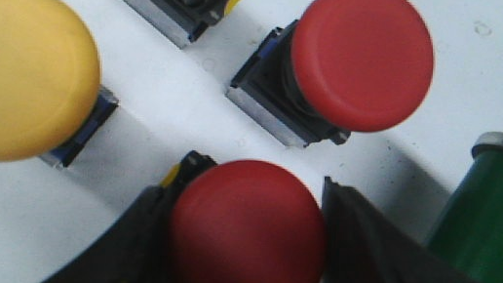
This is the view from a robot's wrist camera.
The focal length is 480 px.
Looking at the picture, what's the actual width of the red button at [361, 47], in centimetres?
3.8 cm.
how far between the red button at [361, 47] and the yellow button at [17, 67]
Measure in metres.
0.079 m.
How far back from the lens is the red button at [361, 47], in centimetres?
12.0 cm.
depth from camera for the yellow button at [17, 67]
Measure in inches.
3.9 in.
